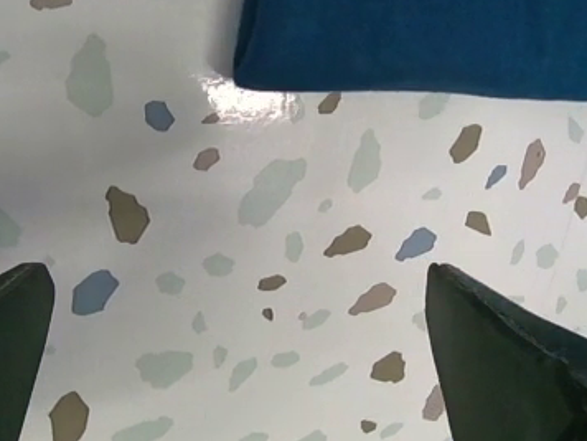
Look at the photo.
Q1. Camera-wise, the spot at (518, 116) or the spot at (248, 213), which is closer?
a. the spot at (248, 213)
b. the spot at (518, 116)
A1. a.

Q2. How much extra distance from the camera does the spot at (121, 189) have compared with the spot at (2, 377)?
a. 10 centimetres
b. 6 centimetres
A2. b.

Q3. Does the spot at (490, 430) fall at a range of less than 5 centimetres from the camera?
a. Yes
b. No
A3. b.

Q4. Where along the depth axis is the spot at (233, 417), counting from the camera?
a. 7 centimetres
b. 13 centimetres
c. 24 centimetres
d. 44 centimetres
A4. c.

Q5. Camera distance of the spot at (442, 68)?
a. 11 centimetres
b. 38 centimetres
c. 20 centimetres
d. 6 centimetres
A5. c.

